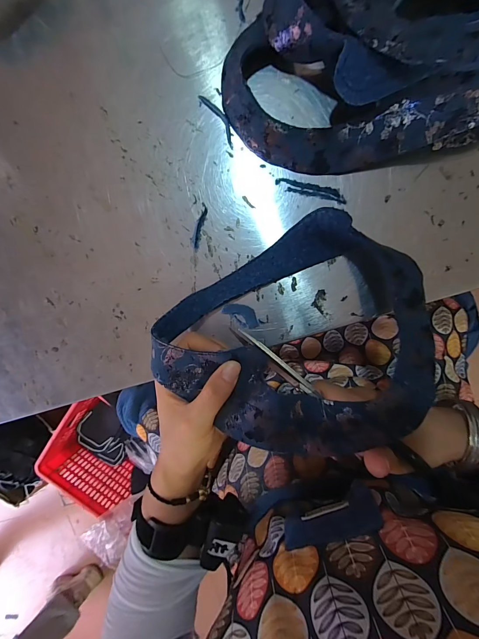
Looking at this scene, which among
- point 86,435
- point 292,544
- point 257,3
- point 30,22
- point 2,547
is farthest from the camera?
point 2,547

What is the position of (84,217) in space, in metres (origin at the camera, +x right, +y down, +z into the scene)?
(-0.163, -0.107, 0.319)

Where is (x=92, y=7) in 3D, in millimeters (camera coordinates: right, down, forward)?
(-147, -313, 304)

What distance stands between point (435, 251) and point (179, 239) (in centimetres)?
24.8

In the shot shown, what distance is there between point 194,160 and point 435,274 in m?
0.259

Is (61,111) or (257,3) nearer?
(257,3)

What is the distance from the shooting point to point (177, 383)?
234mm

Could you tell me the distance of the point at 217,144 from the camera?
297 millimetres

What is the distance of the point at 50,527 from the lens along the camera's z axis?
4.570 ft

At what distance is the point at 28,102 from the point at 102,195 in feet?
0.419

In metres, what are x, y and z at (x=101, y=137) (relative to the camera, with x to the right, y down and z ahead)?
(-0.141, -0.185, 0.309)

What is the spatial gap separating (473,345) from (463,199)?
0.281 meters

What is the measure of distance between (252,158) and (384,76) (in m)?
0.121

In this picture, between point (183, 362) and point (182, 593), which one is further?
point (182, 593)

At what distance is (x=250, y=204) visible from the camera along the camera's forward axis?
0.299 meters

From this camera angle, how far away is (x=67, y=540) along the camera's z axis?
1356 millimetres

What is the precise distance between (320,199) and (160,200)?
15.9 cm

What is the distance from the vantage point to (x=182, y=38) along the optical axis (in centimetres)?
29.3

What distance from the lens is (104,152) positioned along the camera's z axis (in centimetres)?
31.0

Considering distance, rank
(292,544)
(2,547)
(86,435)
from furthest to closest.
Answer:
1. (2,547)
2. (86,435)
3. (292,544)

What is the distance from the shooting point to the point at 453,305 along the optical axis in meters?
0.438

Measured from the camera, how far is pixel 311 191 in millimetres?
291

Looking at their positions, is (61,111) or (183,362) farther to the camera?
(61,111)
